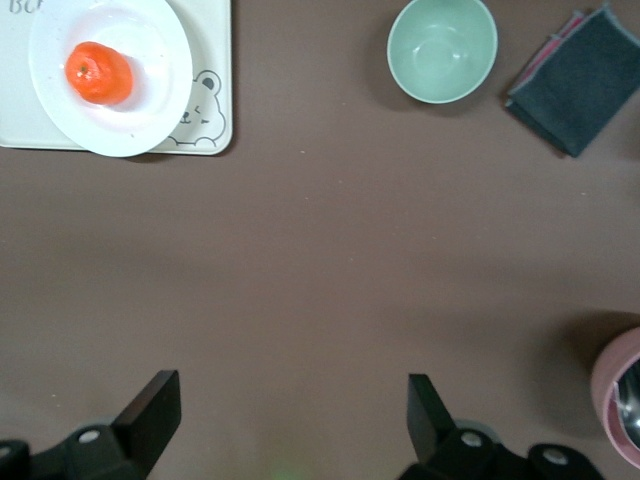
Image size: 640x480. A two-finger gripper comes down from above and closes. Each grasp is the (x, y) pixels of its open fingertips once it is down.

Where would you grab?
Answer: [[97, 110], [107, 40]]

